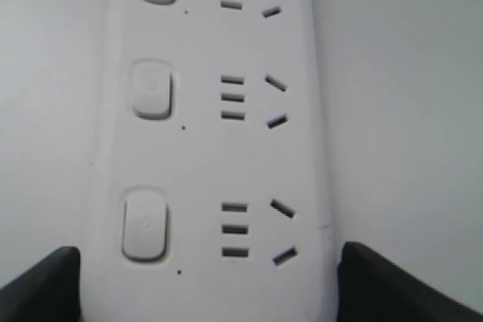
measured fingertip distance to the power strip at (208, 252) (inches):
0.5
